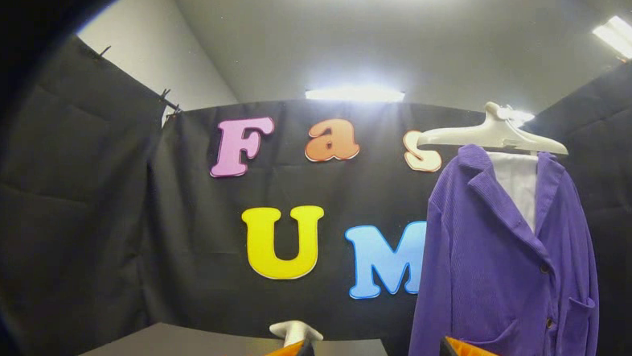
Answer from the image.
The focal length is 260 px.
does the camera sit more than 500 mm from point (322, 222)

Yes

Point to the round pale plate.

Not in this picture

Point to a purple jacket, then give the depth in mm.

(510, 277), 334 mm

